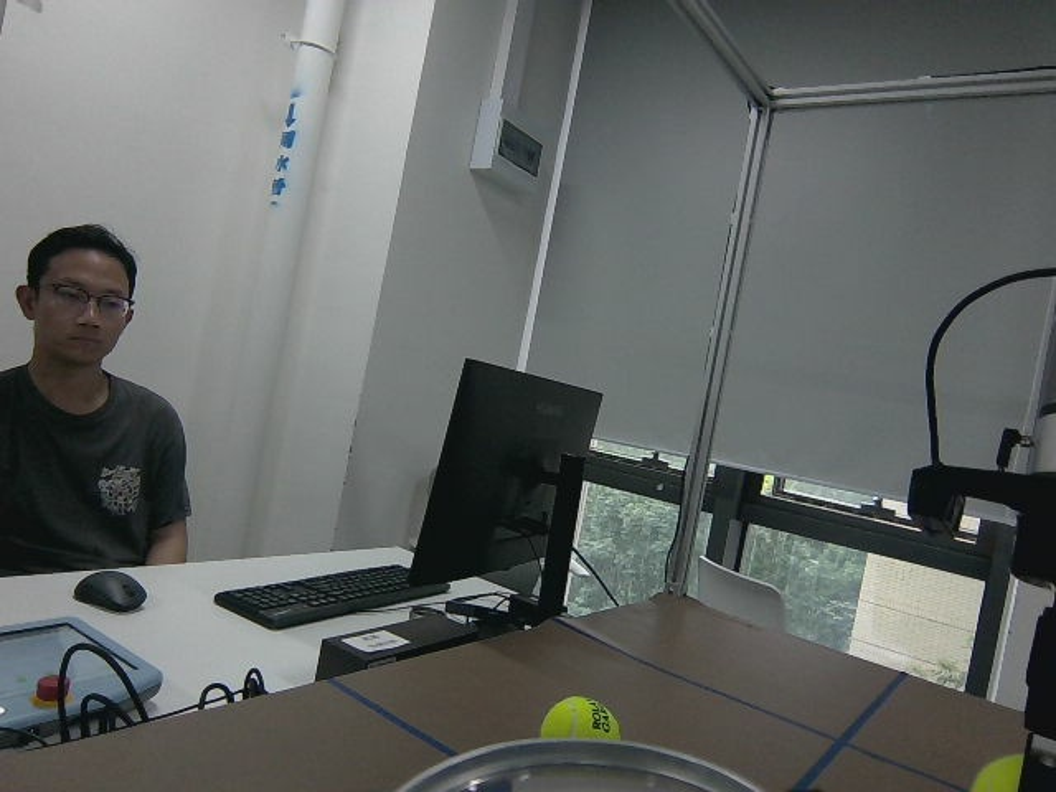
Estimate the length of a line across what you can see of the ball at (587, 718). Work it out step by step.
Real size ≈ 6.2 cm
Opposite edges: (545, 717), (616, 719)
Apparent size = √((616 − 545)² + (719 − 717)²) = 71 px
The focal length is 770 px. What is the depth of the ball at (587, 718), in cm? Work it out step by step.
Distance from the camera = focal length × real size ÷ apparent size = 770 × 6.2 ÷ 71 = 67.2 cm
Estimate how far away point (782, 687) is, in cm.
99.9
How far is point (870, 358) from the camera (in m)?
2.452
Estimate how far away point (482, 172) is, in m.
2.664
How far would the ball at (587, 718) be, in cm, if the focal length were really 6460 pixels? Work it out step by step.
Distance from the camera = focal length × real size ÷ apparent size = 6460 × 6.2 ÷ 71 = 564.1 cm
